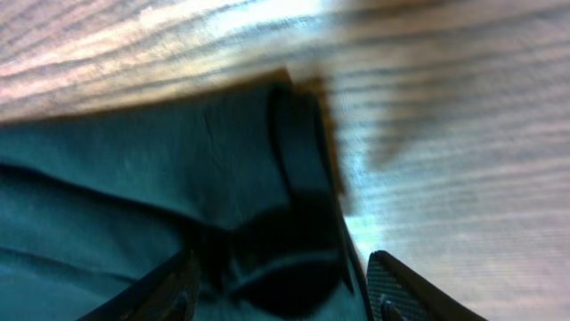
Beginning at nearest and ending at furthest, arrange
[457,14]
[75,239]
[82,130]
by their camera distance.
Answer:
1. [457,14]
2. [82,130]
3. [75,239]

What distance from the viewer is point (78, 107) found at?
121 millimetres

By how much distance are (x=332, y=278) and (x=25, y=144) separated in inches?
6.13

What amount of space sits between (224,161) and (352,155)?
5.0 centimetres

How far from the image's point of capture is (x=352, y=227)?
0.13 metres

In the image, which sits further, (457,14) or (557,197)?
(557,197)

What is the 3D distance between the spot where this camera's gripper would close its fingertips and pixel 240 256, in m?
0.05

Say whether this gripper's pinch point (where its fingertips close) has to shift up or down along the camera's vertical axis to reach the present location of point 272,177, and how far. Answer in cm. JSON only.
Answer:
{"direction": "up", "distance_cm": 2.7}

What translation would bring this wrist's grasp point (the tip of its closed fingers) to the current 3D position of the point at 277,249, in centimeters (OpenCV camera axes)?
(-0.2, 0.7, 3.9)

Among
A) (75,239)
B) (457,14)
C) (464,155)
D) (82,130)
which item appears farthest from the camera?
(75,239)

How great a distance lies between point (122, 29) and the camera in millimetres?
98

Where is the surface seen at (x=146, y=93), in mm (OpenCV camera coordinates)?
(-52, -25, 111)

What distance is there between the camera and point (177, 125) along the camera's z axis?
0.371 feet

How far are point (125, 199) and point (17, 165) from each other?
55 millimetres

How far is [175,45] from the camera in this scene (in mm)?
98

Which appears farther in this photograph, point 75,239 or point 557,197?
point 75,239

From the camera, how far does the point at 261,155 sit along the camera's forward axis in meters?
0.11

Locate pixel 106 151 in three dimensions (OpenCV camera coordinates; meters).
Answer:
(-0.076, -0.004, 0.123)

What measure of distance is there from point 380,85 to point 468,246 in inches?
3.41

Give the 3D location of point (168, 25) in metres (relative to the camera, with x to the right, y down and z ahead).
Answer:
(-0.037, -0.044, 0.094)

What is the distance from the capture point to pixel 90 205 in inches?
5.45

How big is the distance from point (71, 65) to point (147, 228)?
76 mm

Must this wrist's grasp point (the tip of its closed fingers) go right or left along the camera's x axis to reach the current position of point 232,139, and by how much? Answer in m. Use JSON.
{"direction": "left", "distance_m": 0.019}

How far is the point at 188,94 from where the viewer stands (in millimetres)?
108

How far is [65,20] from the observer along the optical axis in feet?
0.33

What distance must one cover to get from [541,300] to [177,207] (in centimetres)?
17.8

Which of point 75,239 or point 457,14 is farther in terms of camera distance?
point 75,239
